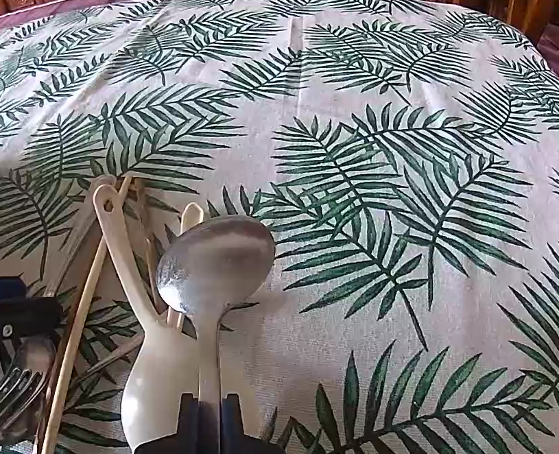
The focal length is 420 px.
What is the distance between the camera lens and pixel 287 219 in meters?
0.23

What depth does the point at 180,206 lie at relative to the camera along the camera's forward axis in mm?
244

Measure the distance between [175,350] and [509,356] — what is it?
157 mm

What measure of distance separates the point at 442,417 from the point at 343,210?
0.12 m

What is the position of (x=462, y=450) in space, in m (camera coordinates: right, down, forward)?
(0.082, 0.089, 0.149)

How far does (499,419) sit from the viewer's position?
6.17 inches

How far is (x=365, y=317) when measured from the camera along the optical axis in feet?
0.63

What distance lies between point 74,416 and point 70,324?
1.88 inches

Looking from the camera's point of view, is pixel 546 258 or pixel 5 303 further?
pixel 546 258

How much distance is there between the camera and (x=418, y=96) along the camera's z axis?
1.091 feet

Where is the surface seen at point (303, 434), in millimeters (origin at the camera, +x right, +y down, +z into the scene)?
(12, 82, 156)

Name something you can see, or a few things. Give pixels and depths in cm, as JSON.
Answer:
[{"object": "metal spoon", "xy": [215, 260], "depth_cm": 14.3}]

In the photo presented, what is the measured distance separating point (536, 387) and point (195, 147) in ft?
0.82

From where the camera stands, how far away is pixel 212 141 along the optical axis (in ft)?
0.94

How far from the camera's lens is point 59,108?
342 millimetres

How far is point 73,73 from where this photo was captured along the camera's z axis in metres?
0.39

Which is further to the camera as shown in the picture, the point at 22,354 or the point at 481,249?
the point at 481,249

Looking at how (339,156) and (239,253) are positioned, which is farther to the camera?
(339,156)
